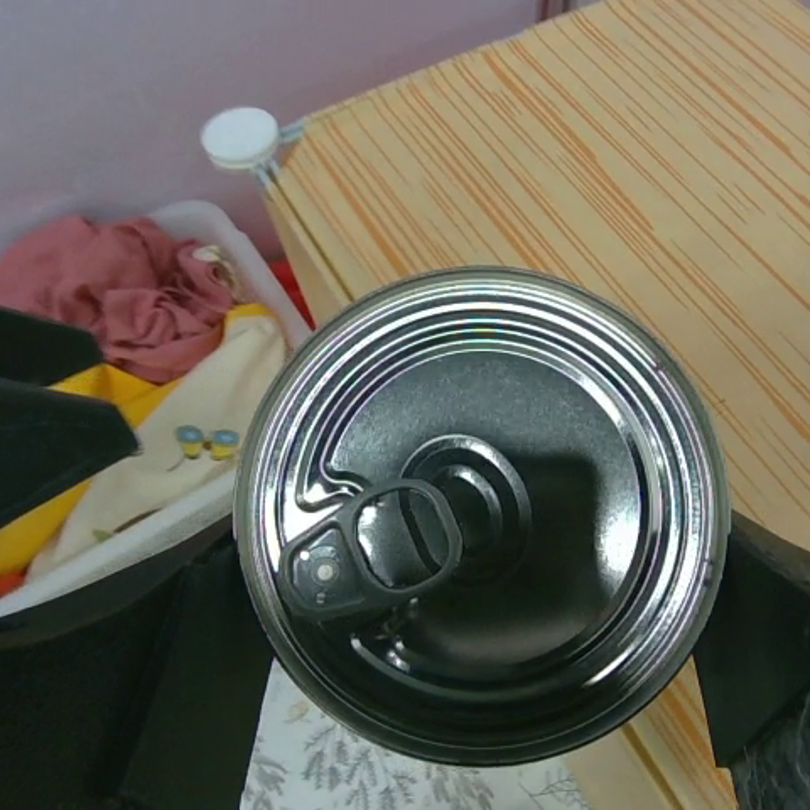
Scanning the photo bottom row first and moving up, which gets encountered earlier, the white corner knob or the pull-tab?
The pull-tab.
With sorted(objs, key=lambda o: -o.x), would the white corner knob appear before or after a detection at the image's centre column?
After.
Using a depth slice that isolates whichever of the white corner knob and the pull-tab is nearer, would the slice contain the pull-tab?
Yes.
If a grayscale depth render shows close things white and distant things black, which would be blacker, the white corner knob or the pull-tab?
The white corner knob.
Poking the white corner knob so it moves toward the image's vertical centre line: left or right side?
Left.
